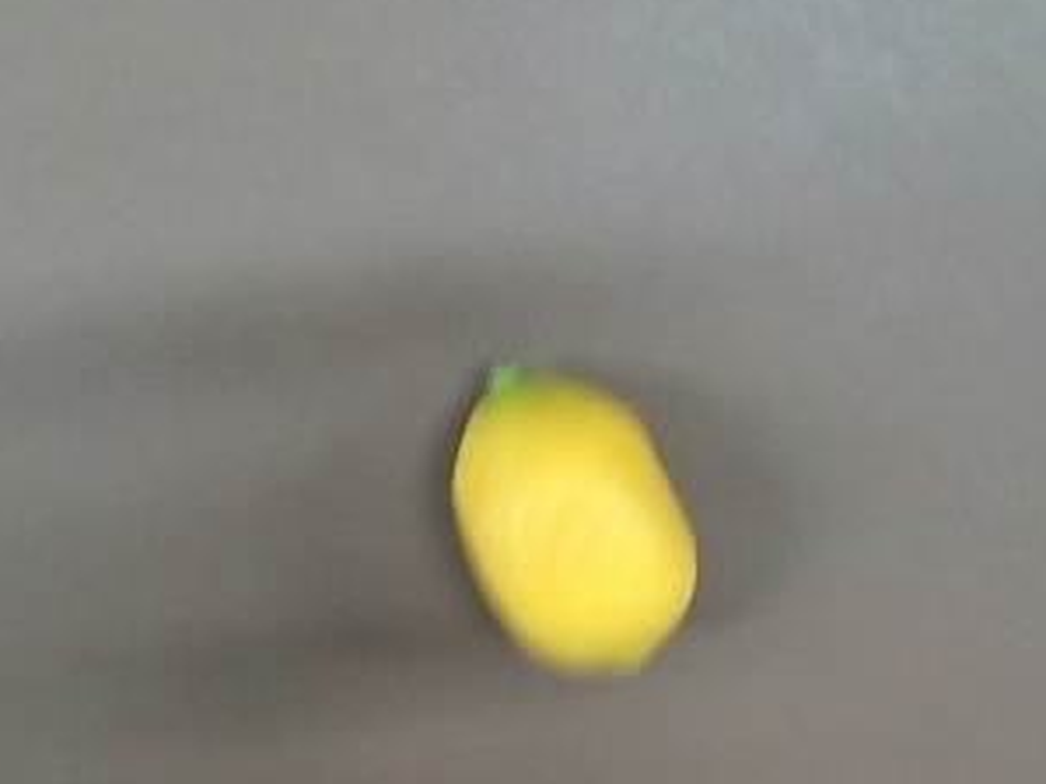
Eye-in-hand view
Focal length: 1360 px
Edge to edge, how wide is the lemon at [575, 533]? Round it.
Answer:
6 centimetres
